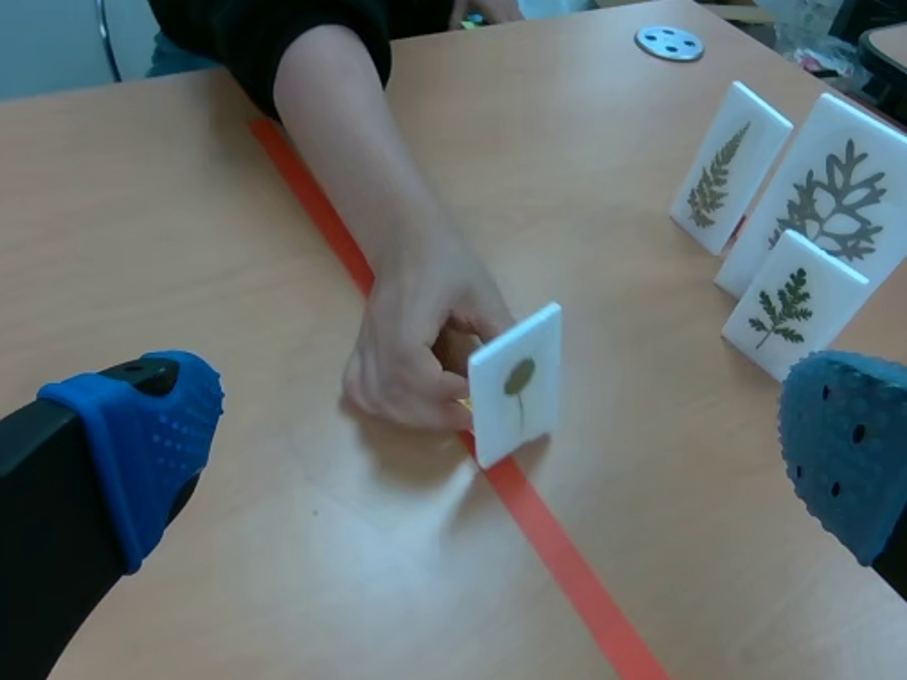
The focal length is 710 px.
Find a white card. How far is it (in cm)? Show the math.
Location: (745, 139)
Edge pixels: (691, 233), (764, 102)
Size in the image = √((764 - 691)² + (233 - 102)²) = 150 px
Real size ≈ 10.9 cm
Distance from the camera = focal length · real size / size in the image = 710 · 10.9 / 150 = 51.6 cm
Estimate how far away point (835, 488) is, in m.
0.097
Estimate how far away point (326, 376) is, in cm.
41.8
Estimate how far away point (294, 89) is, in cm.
47.3
